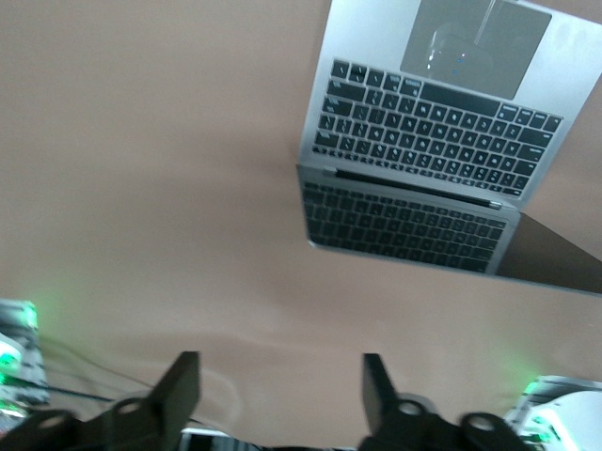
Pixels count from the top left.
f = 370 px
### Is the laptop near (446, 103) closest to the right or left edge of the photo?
right

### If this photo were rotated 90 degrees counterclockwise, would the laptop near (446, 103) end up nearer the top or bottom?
top

